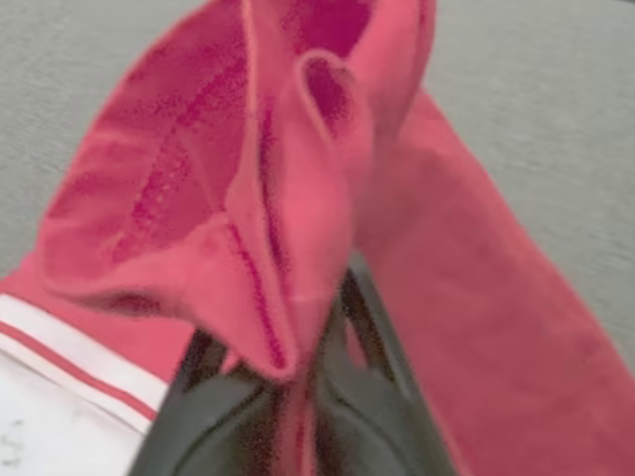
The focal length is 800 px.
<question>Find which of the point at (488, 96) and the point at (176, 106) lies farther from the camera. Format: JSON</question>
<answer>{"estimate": "point at (488, 96)"}</answer>
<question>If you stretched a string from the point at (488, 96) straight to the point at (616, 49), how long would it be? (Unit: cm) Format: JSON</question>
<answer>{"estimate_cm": 6.5}</answer>
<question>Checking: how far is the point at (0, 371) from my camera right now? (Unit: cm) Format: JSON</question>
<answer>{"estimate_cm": 23.1}</answer>
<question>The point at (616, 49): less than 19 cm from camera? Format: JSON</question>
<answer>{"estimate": false}</answer>
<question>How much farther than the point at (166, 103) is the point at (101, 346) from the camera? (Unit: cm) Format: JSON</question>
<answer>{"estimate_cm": 12.2}</answer>
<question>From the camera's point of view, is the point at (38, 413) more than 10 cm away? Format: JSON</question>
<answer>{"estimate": true}</answer>
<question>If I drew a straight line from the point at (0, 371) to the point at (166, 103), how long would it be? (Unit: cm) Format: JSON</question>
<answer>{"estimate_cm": 15.0}</answer>
